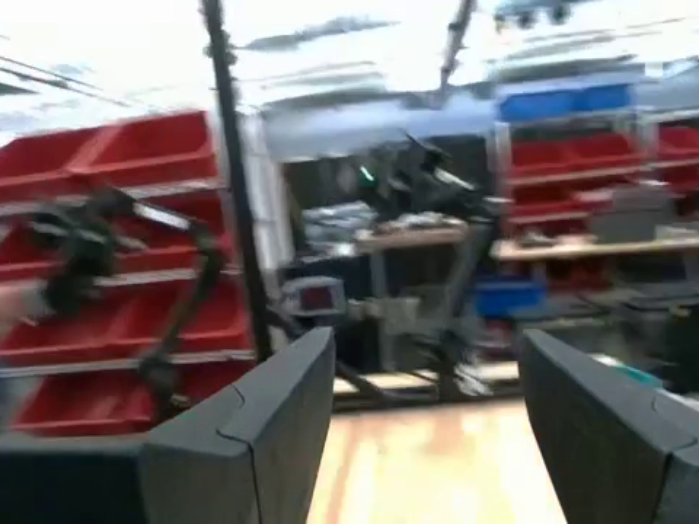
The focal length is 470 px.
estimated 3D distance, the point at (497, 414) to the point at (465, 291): 24.7 cm
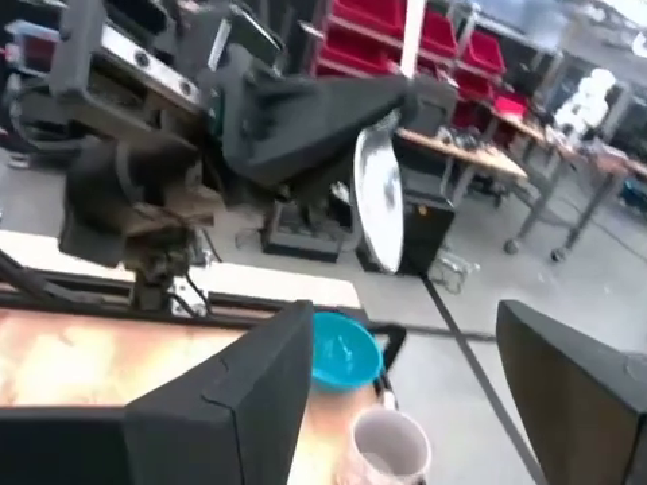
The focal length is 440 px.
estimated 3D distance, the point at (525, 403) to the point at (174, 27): 19.5 cm
